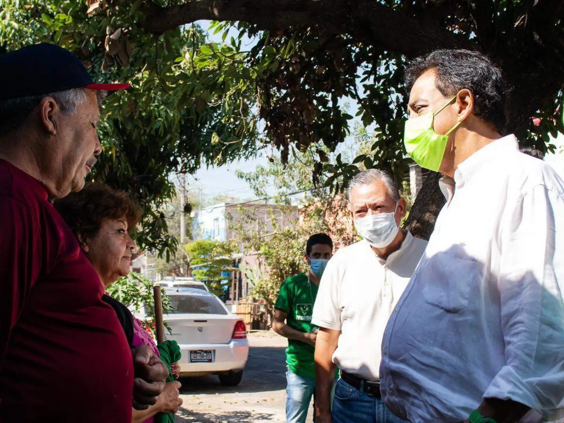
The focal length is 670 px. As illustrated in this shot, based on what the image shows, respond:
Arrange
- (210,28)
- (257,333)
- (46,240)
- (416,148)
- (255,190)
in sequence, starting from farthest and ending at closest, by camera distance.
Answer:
(255,190) → (257,333) → (210,28) → (416,148) → (46,240)

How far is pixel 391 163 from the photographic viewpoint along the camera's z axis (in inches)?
240

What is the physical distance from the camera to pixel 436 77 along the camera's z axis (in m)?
2.38

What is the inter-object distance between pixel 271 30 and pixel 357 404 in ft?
9.23

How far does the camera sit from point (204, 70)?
547 centimetres

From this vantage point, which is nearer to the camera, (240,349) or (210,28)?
(210,28)

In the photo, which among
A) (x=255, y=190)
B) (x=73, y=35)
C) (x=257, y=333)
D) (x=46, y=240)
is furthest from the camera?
(x=255, y=190)

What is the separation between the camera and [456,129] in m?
2.29

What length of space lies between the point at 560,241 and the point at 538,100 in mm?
3150

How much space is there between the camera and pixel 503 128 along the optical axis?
7.61ft

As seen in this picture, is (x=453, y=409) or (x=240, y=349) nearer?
(x=453, y=409)

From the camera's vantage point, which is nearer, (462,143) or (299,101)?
(462,143)

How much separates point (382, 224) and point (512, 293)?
6.19ft

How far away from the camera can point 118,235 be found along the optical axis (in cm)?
288

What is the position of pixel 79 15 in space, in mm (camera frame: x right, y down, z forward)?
(-1549, -1495, 5172)

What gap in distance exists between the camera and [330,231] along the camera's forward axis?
22763mm

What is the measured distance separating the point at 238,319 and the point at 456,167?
919 centimetres

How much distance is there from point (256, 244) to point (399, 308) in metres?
25.0

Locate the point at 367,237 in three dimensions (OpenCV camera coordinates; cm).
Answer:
(47, 14, 370)

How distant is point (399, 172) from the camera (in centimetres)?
611

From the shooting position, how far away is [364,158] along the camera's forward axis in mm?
5757

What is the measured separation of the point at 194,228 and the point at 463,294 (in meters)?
55.2

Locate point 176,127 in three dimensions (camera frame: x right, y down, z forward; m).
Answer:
(-1.47, -1.16, 9.36)
